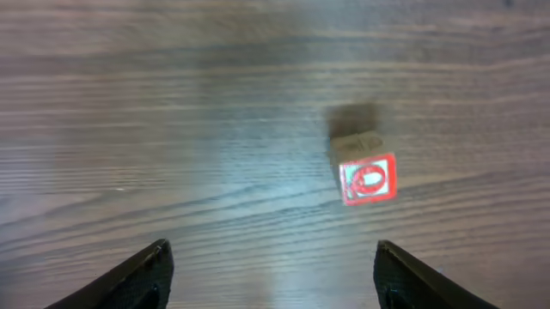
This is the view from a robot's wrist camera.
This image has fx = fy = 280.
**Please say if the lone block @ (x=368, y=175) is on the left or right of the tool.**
right

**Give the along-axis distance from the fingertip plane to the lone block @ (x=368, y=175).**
61 mm

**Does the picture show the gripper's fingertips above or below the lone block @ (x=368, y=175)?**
below

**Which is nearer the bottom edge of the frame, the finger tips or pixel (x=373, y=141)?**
the finger tips

